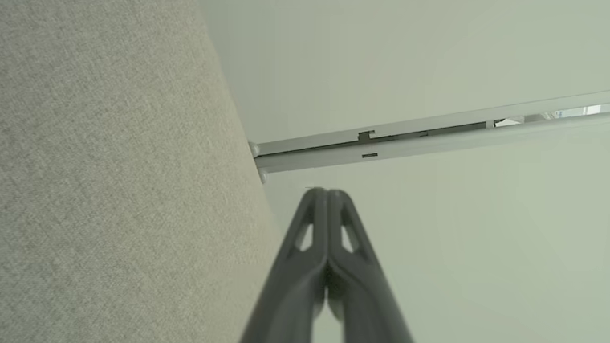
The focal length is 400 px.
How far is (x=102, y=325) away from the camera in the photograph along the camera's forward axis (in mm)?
208

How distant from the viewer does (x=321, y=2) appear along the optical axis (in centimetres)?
73.0

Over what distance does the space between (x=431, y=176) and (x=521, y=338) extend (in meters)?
0.621

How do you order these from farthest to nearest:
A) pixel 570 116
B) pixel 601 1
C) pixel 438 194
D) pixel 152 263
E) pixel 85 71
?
pixel 438 194 > pixel 570 116 > pixel 601 1 > pixel 152 263 > pixel 85 71

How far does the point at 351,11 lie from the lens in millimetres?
732

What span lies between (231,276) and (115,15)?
9.19 inches

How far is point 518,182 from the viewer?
858 mm

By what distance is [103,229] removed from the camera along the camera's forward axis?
217mm

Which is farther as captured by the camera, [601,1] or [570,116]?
[570,116]

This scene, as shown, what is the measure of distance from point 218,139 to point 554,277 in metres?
0.984

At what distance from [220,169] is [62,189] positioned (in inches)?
7.23

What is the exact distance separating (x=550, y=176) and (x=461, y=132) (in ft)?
0.726

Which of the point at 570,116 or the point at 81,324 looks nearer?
the point at 81,324

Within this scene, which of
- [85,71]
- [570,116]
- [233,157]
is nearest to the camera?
[85,71]

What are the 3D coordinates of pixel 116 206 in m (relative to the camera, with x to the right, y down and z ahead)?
(-0.110, 0.021, 0.230)

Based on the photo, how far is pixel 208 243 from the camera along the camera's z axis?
1.082ft

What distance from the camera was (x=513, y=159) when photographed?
2.726ft

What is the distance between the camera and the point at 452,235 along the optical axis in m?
0.950

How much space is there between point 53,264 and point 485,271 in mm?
1022

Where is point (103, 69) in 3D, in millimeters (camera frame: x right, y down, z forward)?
(-120, -61, 235)

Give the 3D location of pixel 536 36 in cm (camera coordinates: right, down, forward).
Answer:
(42.7, -24.8, 70.8)

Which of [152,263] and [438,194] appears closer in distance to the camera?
[152,263]

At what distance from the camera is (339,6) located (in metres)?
0.730
